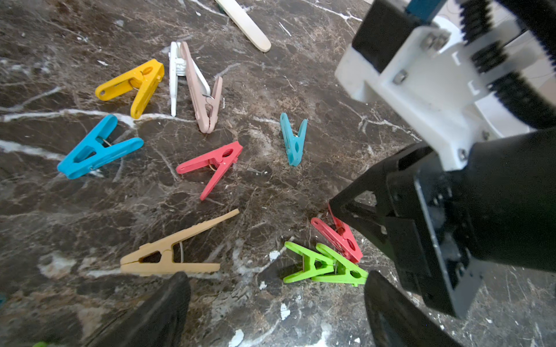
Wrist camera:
Give me the fingertip distance to the clothespins located at (221,163).
Answer: 0.100 m
How far should you strafe to line up with the spatula located at (246,25)?
Answer: Left 0.037 m
